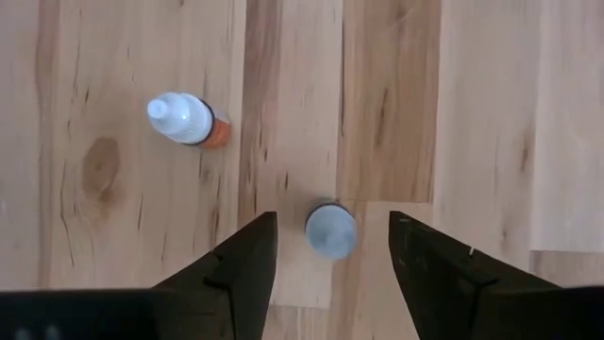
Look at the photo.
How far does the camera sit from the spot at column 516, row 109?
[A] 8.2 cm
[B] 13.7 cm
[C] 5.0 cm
[B] 13.7 cm
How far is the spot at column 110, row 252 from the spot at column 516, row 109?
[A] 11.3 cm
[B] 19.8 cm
[B] 19.8 cm
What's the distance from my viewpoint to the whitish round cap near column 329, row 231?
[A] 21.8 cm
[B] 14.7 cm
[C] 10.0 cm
[C] 10.0 cm
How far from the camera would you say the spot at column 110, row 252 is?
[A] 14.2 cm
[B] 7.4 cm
[A] 14.2 cm
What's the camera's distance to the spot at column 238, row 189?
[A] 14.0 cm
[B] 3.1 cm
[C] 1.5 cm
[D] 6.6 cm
[A] 14.0 cm
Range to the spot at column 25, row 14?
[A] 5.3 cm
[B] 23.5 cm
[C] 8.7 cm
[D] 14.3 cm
[D] 14.3 cm
